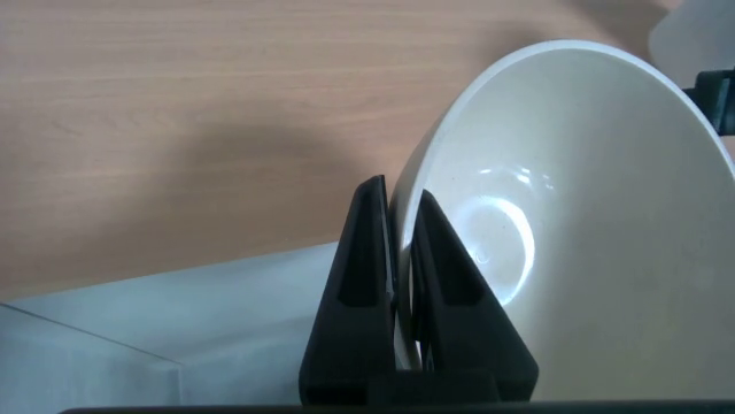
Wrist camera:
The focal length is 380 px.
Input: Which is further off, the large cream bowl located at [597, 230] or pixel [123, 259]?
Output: Pixel [123, 259] sits farther back.
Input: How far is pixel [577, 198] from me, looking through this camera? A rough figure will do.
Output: Its depth is about 165 mm.
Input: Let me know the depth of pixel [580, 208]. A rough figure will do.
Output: 166 mm from the camera.
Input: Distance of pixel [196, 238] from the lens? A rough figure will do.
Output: About 217 mm.
